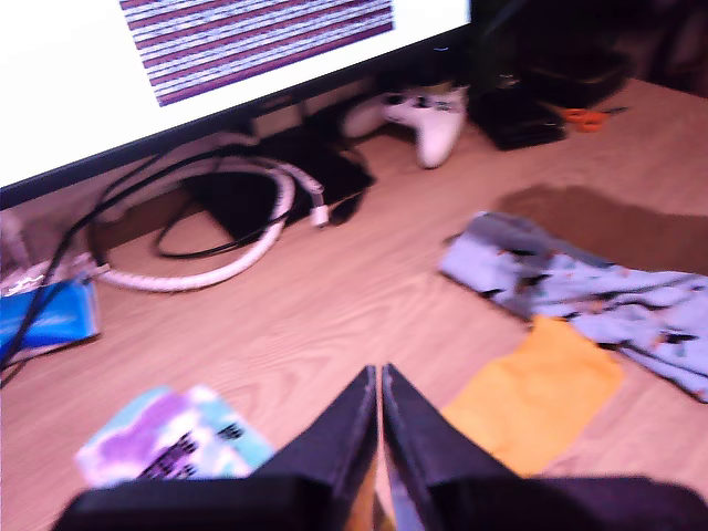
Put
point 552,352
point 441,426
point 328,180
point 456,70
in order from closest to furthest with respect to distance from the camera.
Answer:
point 441,426
point 552,352
point 328,180
point 456,70

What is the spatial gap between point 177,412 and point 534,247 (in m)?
0.32

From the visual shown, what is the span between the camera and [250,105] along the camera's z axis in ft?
1.59

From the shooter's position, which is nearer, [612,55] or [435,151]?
[435,151]

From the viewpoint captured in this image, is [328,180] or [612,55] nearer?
[328,180]

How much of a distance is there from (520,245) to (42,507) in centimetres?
40.9

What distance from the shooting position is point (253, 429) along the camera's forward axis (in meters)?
0.36

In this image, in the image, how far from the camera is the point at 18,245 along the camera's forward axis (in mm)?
498

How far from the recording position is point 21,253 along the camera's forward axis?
1.606ft

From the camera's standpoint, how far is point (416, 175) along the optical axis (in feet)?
1.93

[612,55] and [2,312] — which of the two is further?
[612,55]

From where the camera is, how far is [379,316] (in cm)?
42.9

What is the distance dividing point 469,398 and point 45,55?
0.40 m

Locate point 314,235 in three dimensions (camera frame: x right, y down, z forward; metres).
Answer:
(-0.049, -0.038, 0.519)

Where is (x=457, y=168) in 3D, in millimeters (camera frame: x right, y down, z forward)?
(113, -122, 593)

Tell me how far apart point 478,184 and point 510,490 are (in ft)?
1.76

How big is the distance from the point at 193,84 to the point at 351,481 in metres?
0.43

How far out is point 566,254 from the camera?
1.482 ft

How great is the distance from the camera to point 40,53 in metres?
0.37

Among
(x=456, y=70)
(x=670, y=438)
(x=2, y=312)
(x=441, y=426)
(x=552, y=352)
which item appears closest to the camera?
(x=441, y=426)

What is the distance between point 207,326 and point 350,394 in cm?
34.9

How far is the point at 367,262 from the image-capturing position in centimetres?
48.1

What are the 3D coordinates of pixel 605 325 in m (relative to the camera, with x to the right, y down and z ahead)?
(0.186, 0.041, 0.383)
